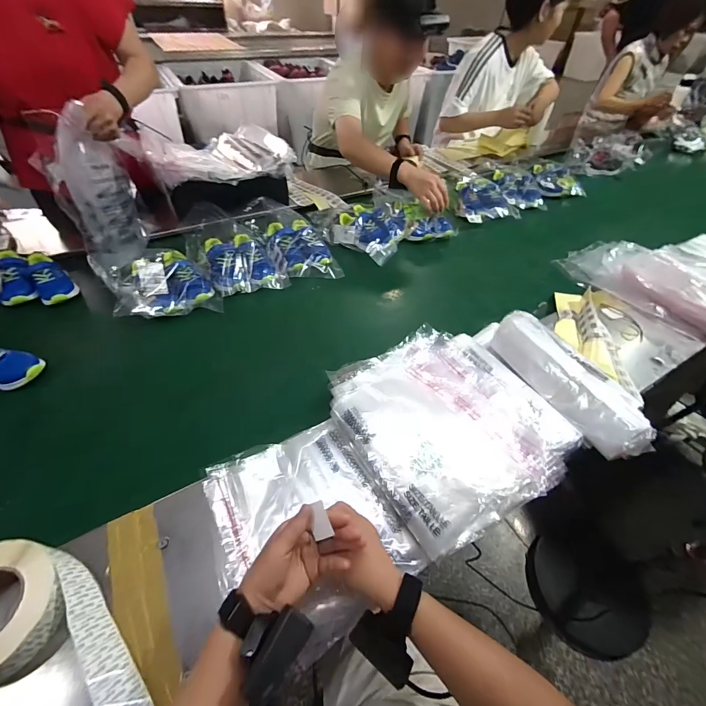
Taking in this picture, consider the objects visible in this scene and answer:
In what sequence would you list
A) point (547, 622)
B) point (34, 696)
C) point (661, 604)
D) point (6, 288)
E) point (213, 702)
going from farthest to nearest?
point (661, 604) → point (547, 622) → point (6, 288) → point (34, 696) → point (213, 702)

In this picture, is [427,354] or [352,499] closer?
[352,499]

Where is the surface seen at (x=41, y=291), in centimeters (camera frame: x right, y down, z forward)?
(-72.3, -14.3, 77.7)

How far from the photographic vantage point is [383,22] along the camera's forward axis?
3.465 feet

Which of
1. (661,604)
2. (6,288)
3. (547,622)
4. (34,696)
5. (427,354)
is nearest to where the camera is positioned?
(34,696)

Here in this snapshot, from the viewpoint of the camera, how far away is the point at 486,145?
1.559m

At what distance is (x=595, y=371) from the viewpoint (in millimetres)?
624

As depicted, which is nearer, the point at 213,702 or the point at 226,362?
the point at 213,702

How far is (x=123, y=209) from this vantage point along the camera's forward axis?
0.829 meters

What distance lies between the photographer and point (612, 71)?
71.62 inches

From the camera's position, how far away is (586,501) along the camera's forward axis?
125.6 centimetres

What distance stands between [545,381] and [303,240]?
0.676 metres

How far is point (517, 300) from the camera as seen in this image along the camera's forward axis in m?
0.901

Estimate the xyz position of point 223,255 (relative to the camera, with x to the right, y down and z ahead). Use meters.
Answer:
(-0.317, -0.240, 0.820)

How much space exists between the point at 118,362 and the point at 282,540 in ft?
2.513

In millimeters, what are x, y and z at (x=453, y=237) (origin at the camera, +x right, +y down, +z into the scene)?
(323, -370, 1075)

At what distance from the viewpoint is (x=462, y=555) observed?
1.097m

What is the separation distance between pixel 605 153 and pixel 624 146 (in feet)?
0.943

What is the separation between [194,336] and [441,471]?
33.22 inches

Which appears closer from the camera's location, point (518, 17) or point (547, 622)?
point (547, 622)

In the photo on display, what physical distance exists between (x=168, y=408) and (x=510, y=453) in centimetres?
92.9

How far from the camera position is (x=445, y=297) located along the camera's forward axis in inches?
37.12

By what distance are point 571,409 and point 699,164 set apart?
6.775 ft
